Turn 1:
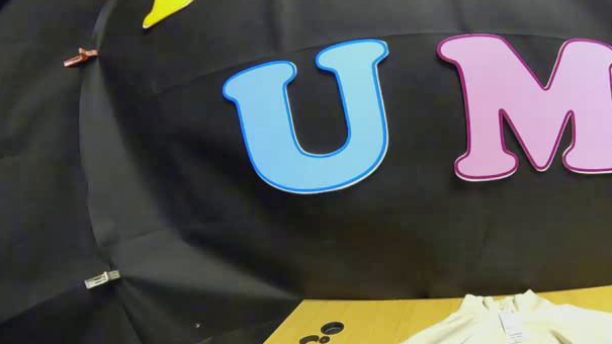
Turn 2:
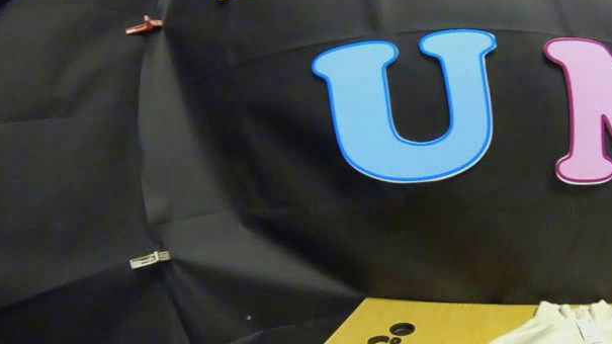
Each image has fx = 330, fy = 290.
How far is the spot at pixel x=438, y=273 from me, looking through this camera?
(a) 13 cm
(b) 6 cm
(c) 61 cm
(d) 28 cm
(c) 61 cm

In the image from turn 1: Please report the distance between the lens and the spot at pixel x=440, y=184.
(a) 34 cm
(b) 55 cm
(b) 55 cm

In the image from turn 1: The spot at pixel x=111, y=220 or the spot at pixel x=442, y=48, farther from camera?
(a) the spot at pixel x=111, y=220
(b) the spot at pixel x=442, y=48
(a) the spot at pixel x=111, y=220

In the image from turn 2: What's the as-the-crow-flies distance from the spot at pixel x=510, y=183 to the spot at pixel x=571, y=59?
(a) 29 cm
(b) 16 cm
(a) 29 cm

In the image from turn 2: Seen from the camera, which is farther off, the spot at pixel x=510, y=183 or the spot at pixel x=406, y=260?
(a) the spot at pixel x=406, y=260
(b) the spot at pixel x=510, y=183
(a) the spot at pixel x=406, y=260

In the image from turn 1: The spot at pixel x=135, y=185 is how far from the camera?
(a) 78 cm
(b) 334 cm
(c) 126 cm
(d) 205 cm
(a) 78 cm

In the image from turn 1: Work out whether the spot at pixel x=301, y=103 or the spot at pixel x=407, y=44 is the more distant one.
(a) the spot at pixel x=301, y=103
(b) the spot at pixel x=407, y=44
(a) the spot at pixel x=301, y=103

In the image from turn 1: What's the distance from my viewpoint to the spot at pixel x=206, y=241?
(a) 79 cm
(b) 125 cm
(a) 79 cm

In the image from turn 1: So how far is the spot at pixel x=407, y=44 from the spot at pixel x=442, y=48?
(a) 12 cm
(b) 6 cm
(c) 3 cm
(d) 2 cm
(b) 6 cm

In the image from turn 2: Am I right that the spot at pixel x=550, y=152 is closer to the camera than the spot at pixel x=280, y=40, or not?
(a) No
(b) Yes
(b) Yes

